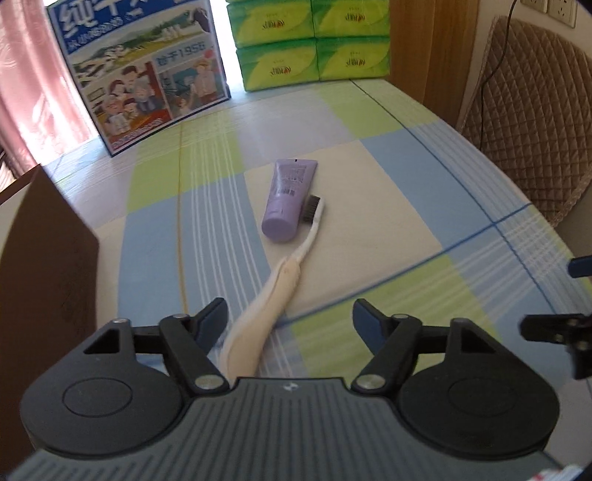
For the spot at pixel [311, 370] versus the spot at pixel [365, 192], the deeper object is the spot at pixel [365, 192].
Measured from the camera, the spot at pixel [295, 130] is 0.337 meters away.
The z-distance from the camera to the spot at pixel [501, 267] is 0.196 meters.
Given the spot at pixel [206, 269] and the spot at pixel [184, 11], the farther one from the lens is the spot at pixel [184, 11].
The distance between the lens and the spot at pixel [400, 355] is 0.070 meters.
